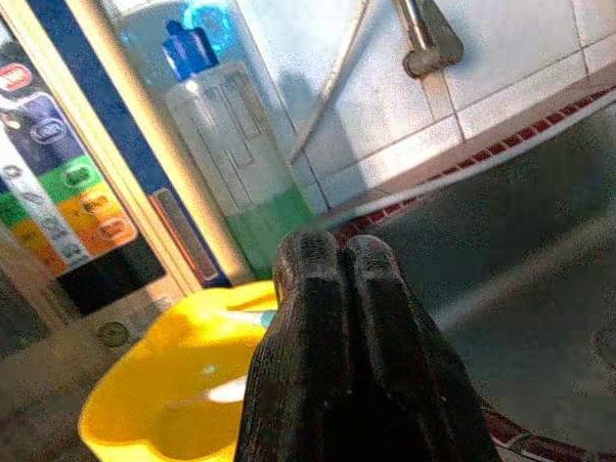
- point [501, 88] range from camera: 502mm.
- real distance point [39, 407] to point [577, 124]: 520mm.
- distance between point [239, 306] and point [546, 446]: 151mm.
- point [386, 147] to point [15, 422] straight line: 414mm.
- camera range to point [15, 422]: 229mm.
